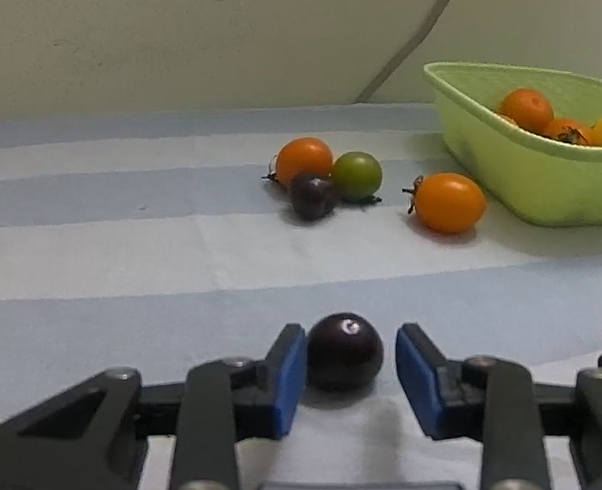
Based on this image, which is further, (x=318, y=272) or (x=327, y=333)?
(x=318, y=272)

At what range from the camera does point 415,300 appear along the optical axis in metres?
0.220

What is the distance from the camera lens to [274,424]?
0.099m

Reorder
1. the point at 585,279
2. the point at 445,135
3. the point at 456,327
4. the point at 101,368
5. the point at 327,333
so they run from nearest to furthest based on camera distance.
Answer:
the point at 327,333 < the point at 101,368 < the point at 456,327 < the point at 585,279 < the point at 445,135

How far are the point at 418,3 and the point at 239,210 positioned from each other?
0.908ft

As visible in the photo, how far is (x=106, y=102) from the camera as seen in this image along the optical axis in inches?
16.43

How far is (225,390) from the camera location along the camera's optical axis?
9.3 cm

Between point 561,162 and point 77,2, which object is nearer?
point 561,162

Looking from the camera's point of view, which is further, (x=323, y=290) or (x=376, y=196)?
(x=376, y=196)

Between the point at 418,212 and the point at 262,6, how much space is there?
242 millimetres

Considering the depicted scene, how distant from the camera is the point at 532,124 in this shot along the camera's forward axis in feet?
1.162

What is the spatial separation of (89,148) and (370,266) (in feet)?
0.734

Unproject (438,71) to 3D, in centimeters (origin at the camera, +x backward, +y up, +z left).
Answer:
(-36.7, 12.7, -10.0)

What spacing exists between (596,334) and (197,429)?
0.188 m

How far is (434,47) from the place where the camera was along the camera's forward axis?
452 millimetres

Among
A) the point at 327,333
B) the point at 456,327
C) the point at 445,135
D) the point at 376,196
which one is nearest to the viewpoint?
the point at 327,333

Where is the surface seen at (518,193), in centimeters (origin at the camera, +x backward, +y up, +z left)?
(-27.3, 2.8, -11.8)

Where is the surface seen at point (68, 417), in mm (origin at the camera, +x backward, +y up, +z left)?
(-82, -30, 41)

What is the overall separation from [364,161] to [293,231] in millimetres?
56

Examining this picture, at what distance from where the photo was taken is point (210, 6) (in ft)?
1.286

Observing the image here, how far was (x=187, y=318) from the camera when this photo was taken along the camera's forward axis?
209 millimetres

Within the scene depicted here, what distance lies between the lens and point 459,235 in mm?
264

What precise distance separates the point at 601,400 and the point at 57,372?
175 mm
